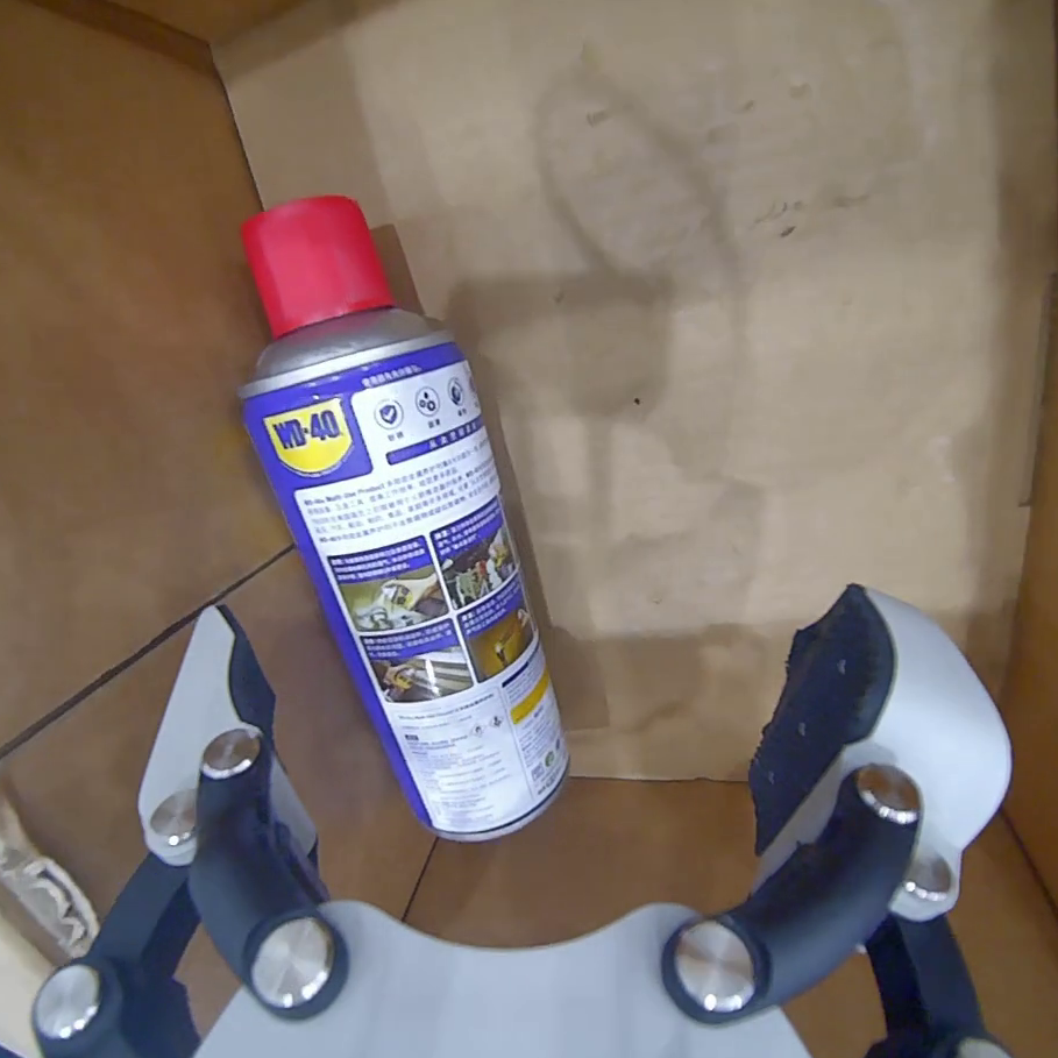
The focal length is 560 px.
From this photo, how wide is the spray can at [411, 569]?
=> 2.3in.
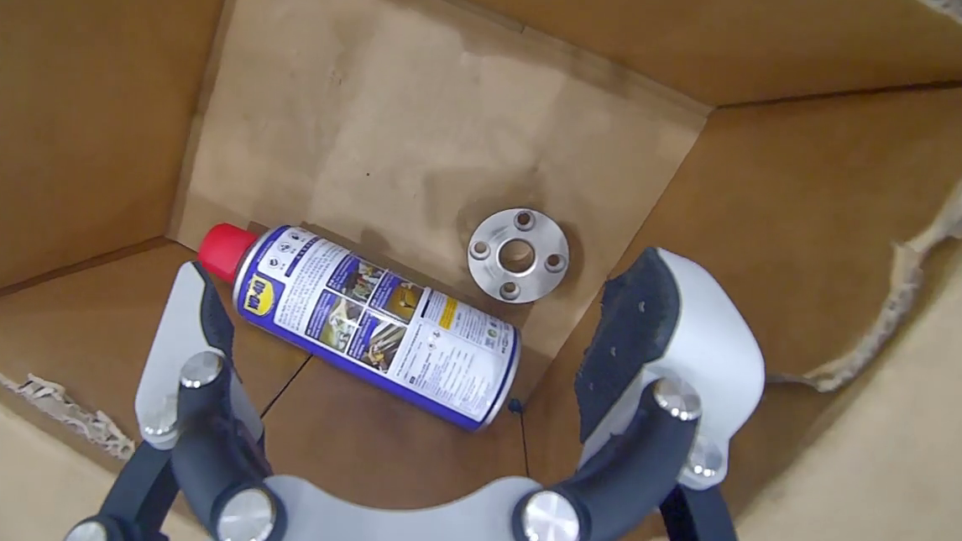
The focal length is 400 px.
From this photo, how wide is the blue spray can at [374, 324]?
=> 2.3in.
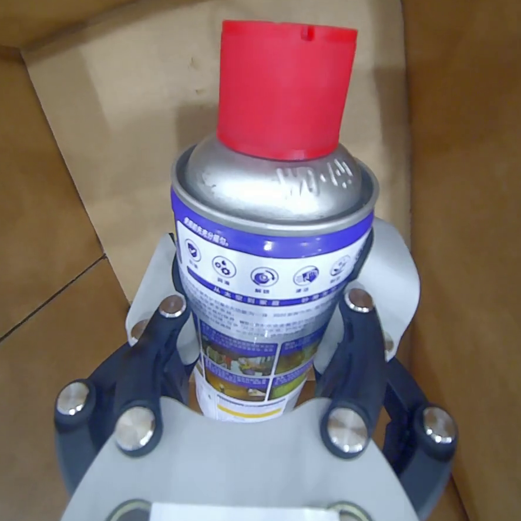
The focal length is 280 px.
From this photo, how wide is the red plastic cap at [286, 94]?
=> 1.3in.
